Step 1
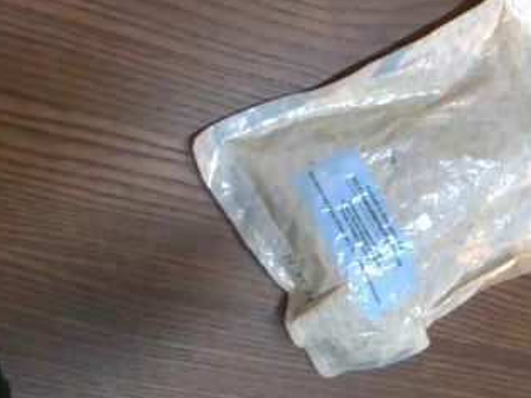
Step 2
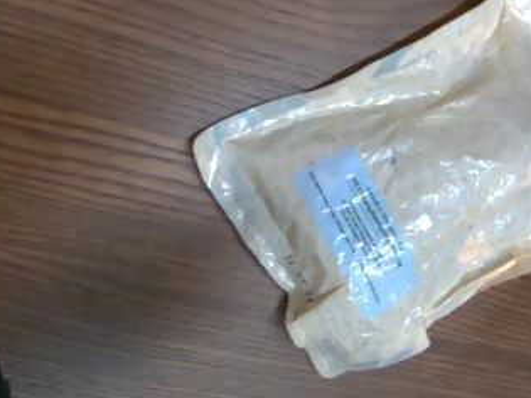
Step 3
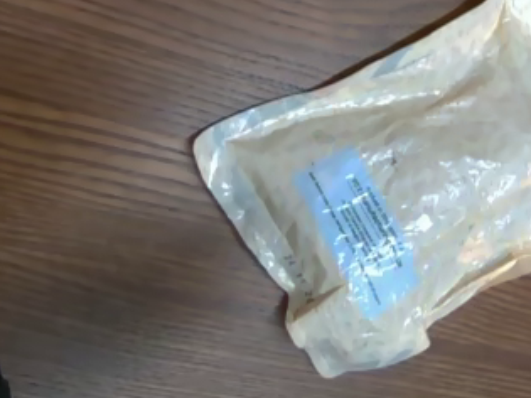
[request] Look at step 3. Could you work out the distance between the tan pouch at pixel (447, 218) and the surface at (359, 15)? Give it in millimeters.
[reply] About 112 mm
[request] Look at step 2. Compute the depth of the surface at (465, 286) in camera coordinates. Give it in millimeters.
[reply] About 280 mm
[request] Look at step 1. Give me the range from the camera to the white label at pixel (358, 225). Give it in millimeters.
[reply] About 254 mm
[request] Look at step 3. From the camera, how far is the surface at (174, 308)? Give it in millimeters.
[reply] About 270 mm
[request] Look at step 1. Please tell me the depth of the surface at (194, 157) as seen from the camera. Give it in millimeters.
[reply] About 267 mm
